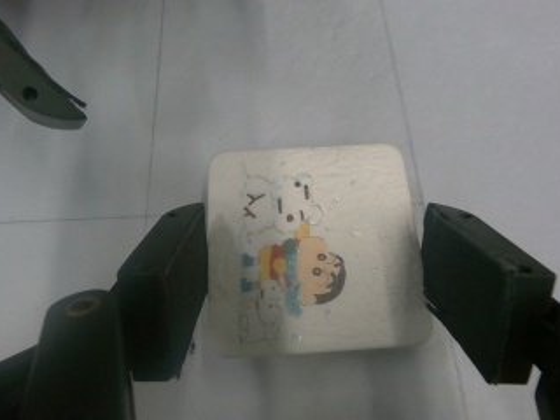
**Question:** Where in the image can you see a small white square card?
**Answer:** column 317, row 254

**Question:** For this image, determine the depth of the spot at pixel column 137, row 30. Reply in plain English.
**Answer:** The spot at pixel column 137, row 30 lies at roughly 15.6 cm from the camera.

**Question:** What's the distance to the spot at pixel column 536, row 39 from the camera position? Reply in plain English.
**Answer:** The spot at pixel column 536, row 39 sits 15.3 cm from the camera.

